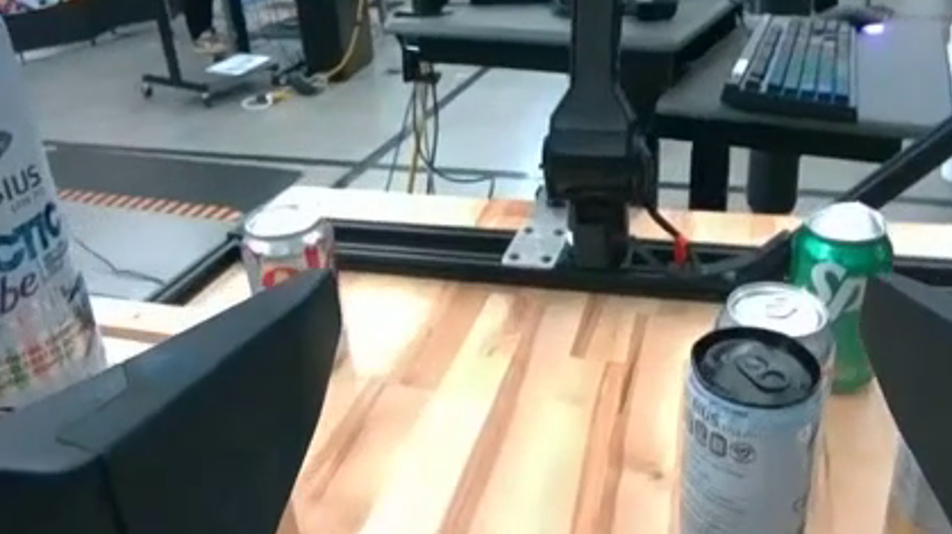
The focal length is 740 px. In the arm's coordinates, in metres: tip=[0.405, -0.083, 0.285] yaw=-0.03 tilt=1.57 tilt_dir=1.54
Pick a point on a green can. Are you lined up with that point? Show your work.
Green can: at (844, 248)
Spot straight below the gripper: below the picture
Offset right in the picture ≈ 0.189 m
Offset up in the picture ≈ 0.341 m
Picture right, in the arm's axes = (cos(yaw), sin(yaw)) = (cos(-0.03), sin(-0.03)) = (1.000, -0.030)
Picture up, in the arm's axes = (-sin(yaw), cos(yaw)) = (0.030, 1.000)
Move = offset right * picture right + offset up * picture up = 0.189 * (1.000, -0.030) + 0.341 * (0.030, 1.000) = (0.199, 0.335) m
Goal = tip + move = (0.405, -0.083) + (0.199, 0.335) = (0.604, 0.252) m
Length of the move = sqrt(0.199^2 + 0.335^2) = 0.390 m
Lined up (within 0.02 m)? 0.390 >= 0.02, so no
